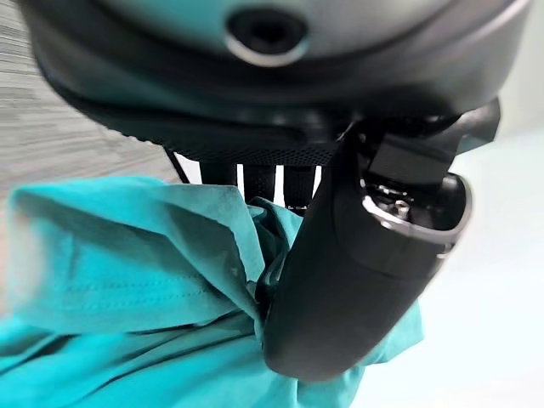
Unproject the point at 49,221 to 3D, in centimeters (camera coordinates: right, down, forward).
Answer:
(-9.0, 0.3, 9.8)

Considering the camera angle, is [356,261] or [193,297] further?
[193,297]

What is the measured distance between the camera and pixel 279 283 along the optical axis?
0.093m

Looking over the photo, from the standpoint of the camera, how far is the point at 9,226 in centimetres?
9.8

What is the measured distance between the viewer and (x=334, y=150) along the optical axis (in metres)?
0.083

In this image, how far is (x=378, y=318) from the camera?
0.243 feet

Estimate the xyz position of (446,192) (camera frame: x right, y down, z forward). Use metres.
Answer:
(0.041, -0.005, 0.066)

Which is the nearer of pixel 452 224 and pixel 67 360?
pixel 452 224

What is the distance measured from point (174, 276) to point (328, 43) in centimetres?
9.3

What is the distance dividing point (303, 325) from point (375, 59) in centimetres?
7.7

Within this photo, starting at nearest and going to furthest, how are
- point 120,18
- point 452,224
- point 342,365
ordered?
point 120,18, point 452,224, point 342,365

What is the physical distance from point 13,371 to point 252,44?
0.178 meters

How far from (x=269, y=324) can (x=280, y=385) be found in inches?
1.58

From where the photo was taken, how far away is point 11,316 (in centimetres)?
12.2

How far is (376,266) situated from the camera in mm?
65

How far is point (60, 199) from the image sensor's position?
9.2cm

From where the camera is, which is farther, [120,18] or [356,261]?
[356,261]

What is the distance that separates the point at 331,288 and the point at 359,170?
3.4 centimetres

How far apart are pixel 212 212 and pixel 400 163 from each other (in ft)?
0.223

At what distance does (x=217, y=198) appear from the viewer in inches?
3.98

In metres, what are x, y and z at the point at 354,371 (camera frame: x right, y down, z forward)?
(0.036, 0.080, 0.132)

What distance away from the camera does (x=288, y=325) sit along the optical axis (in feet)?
0.294

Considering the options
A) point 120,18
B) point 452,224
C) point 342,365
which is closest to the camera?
point 120,18
